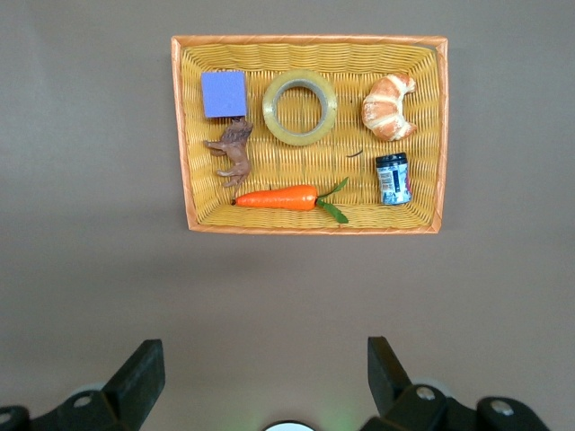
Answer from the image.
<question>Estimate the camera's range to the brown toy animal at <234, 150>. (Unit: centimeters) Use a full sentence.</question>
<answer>By my estimate, the brown toy animal at <234, 150> is 53.8 centimeters from the camera.</answer>
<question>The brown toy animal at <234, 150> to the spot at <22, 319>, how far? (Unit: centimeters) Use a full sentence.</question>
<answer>Measured point to point, the brown toy animal at <234, 150> and the spot at <22, 319> are 49.7 centimeters apart.</answer>
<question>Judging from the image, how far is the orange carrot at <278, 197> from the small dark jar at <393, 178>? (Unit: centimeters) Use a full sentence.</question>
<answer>The orange carrot at <278, 197> and the small dark jar at <393, 178> are 17.9 centimeters apart.</answer>
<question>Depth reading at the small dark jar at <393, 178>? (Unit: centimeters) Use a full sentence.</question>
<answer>The range from the camera to the small dark jar at <393, 178> is 53.0 centimeters.</answer>
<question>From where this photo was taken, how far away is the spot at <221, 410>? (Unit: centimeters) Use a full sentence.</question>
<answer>The camera sees the spot at <221, 410> at a depth of 65.7 centimeters.</answer>
